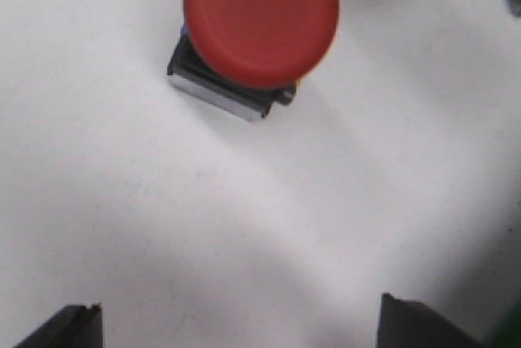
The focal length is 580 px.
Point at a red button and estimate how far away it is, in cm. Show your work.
Position in the image: (261, 5)
Endpoints: (185, 17), (337, 17)
Span in pixels = 337 - 185 = 152 px
True span: about 3.7 cm
Depth = focal length * true span / span in pixels = 580 * 3.7 / 152 = 14.1 cm
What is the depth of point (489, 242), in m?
0.230
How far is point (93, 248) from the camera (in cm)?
20.9
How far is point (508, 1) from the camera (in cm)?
23.0
